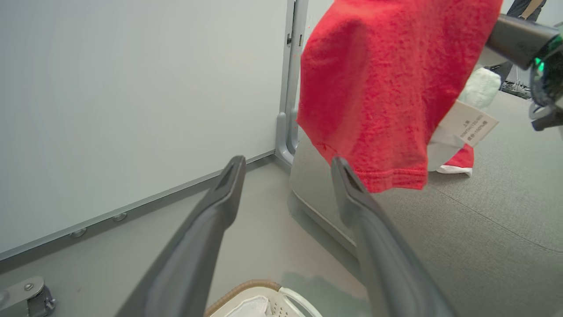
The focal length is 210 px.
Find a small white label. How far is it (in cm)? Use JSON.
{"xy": [466, 121], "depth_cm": 15.9}
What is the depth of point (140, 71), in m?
0.455
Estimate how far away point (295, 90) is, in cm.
78.9
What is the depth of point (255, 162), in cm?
91.1
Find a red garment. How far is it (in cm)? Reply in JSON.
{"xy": [392, 53], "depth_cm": 14.1}
